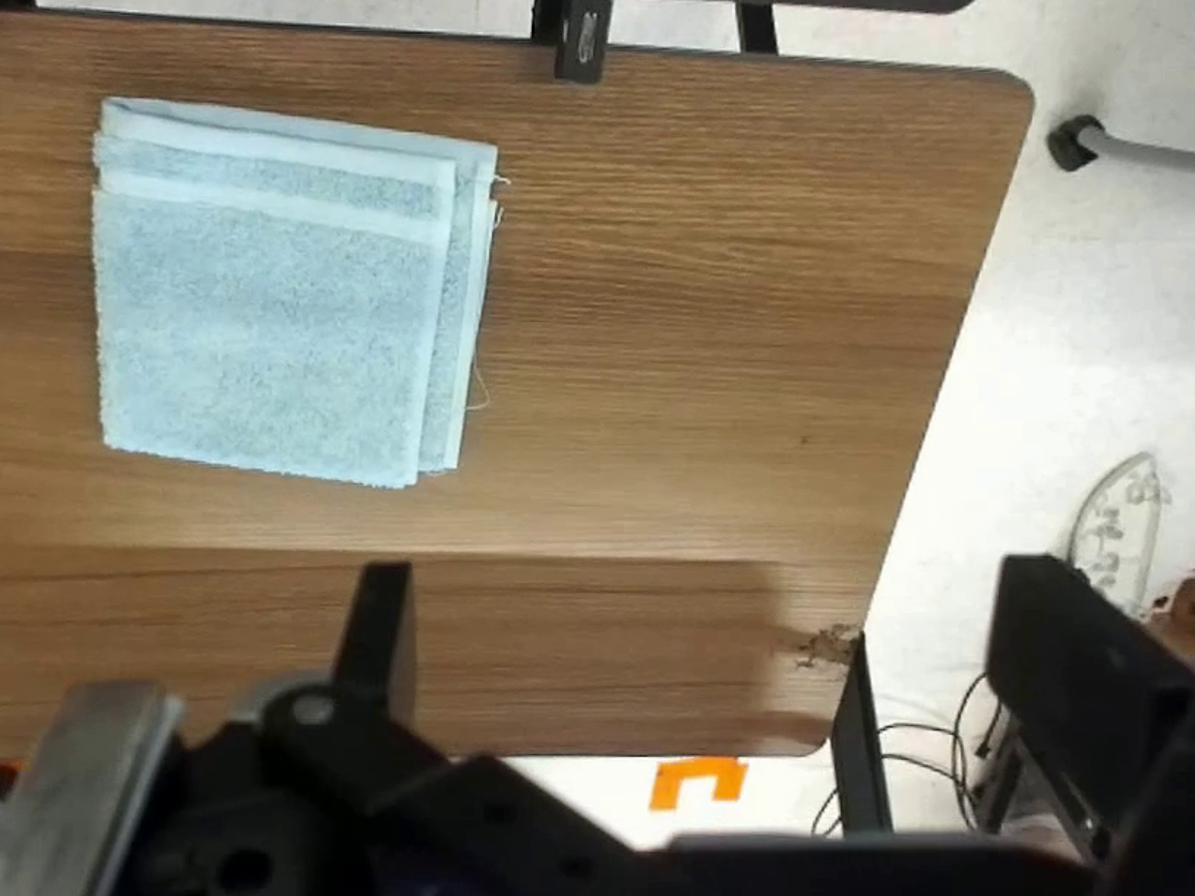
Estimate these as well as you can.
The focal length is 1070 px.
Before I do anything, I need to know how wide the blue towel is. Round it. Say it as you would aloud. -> Seventeen centimetres.
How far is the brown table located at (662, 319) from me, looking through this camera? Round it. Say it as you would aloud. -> Fifty-three centimetres.
